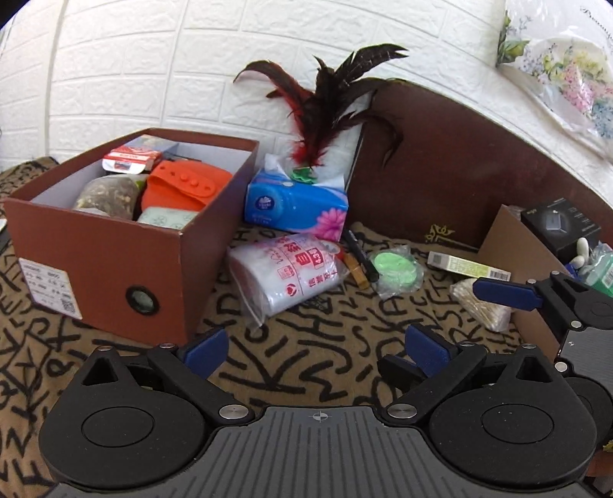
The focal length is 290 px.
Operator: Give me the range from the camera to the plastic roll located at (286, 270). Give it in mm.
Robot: 266
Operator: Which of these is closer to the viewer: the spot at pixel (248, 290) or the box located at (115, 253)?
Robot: box located at (115, 253)
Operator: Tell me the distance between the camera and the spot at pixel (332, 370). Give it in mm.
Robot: 225
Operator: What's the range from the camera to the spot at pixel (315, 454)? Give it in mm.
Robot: 47
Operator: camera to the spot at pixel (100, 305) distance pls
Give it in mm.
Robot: 167
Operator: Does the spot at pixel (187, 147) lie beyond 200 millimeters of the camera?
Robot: Yes.
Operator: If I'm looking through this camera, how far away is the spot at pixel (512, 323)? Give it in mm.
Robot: 338
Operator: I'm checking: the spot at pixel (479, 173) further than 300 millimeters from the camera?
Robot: Yes.
